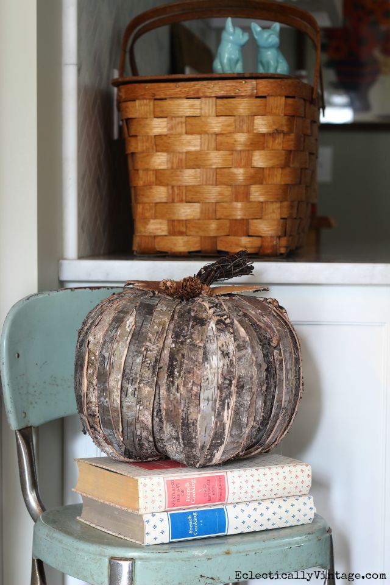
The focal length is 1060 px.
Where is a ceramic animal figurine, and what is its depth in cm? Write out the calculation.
Location: (230, 50)
Edge pixels: (226, 72), (230, 17)
Span in pixels = √((230 - 226)² + (72 - 17)²) = 55 px
True span ≈ 9.5 cm
Distance from the camera = focal length · true span / span in pixels = 1060 · 9.5 / 55 = 183.1 cm
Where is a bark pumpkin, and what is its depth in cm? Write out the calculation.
Location: (186, 376)
Edge pixels: (75, 376), (301, 376)
Span in pixels = 301 - 75 = 226 px
True span ≈ 29.5 cm
Distance from the camera = focal length · true span / span in pixels = 1060 · 29.5 / 226 = 138.4 cm
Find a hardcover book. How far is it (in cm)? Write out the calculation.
Location: (191, 481)
Edge pixels: (74, 489), (310, 479)
Span in pixels = √((310 - 74)² + (489 - 479)²) = 236 px
True span ≈ 30.6 cm
Distance from the camera = focal length · true span / span in pixels = 1060 · 30.6 / 236 = 137.4 cm
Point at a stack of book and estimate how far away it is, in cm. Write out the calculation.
Location: (193, 498)
Edge pixels: (83, 499), (310, 496)
Span in pixels = √((310 - 83)² + (499 - 496)²) = 227 px
True span ≈ 29.4 cm
Distance from the camera = focal length · true span / span in pixels = 1060 · 29.4 / 227 = 137.3 cm
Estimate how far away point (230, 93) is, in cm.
172.8
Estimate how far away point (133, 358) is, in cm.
137.8
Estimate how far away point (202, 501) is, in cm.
136.0
